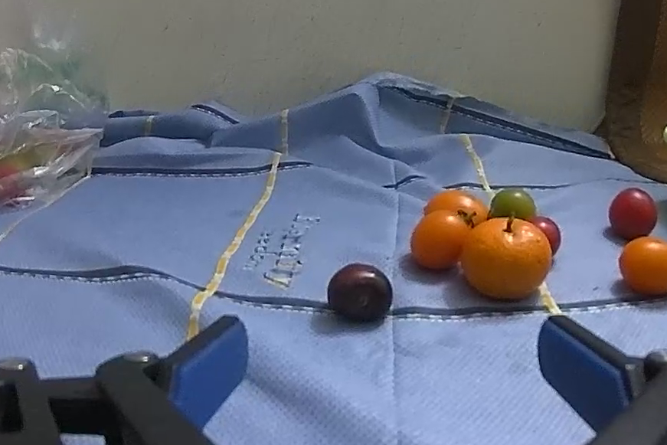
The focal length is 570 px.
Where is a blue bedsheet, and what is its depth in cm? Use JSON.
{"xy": [4, 318], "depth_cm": 21.2}
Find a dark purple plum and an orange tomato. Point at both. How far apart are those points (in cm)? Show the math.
Dark purple plum: pixel (360, 291), depth ≈ 23.2 cm
Orange tomato: pixel (653, 266), depth ≈ 25.1 cm
Difference across the image ≈ 13.7 cm
Depth difference = 25.1 - 23.2 = 1.9 cm
Distance = √(difference across the image² + depth difference²) = √(13.7² + 1.9²) = 13.8 cm
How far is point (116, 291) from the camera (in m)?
0.240
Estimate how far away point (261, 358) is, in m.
0.206
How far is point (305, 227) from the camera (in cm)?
31.9
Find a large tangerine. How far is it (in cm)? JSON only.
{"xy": [505, 256], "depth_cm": 24.4}
